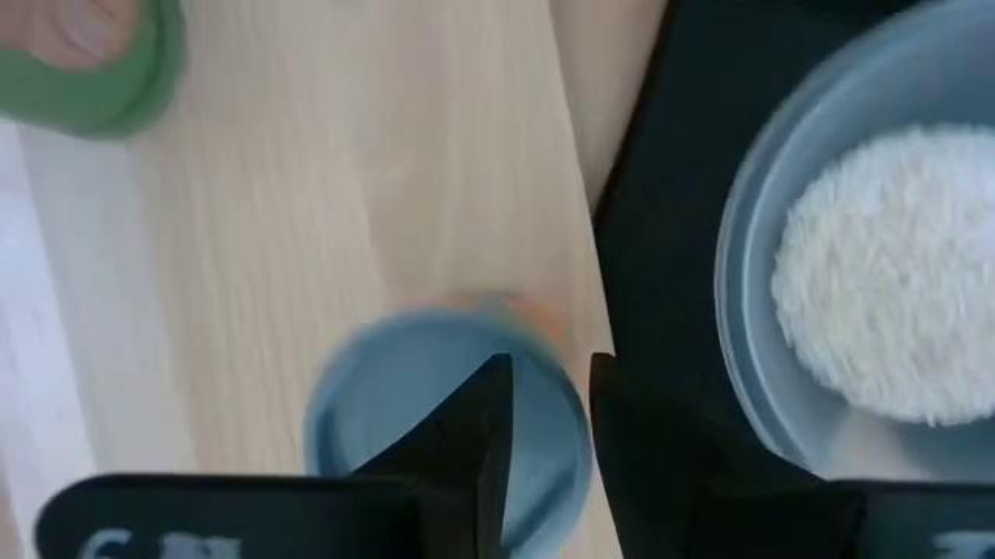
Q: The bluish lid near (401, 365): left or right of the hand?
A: Should be left.
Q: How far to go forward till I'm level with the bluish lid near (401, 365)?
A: The bluish lid near (401, 365): 2.3 cm.
